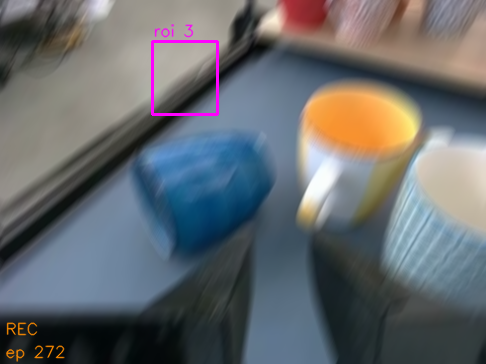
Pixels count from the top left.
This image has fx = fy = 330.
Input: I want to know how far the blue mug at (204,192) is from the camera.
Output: Around 23.8 cm.
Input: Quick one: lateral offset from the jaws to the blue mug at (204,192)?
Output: Left by 4.5 cm.
